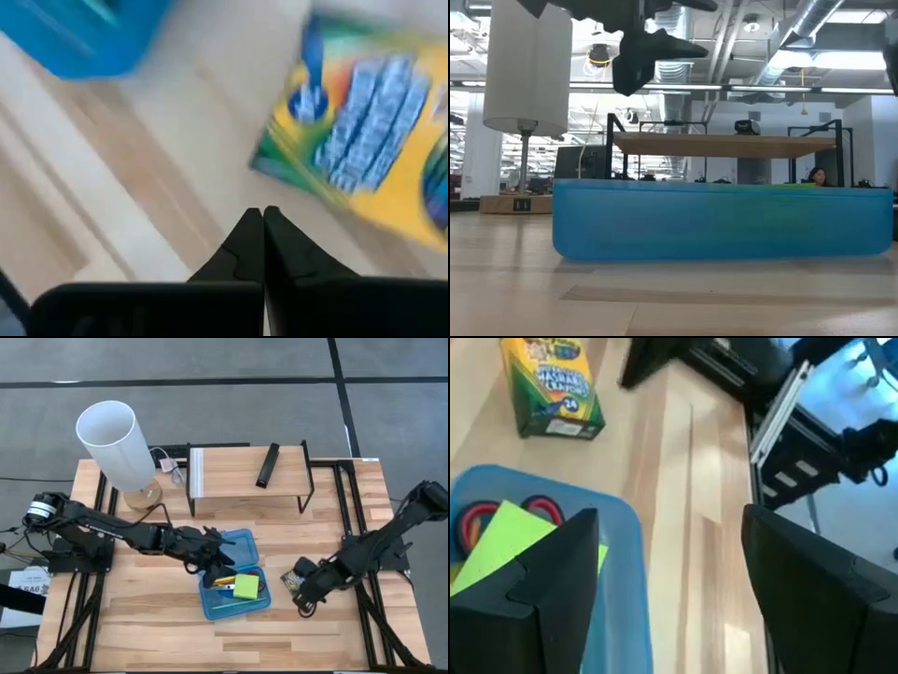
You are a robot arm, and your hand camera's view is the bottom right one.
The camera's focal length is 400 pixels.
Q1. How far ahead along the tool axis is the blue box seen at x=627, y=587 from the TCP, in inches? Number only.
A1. 7

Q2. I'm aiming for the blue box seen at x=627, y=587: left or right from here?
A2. left

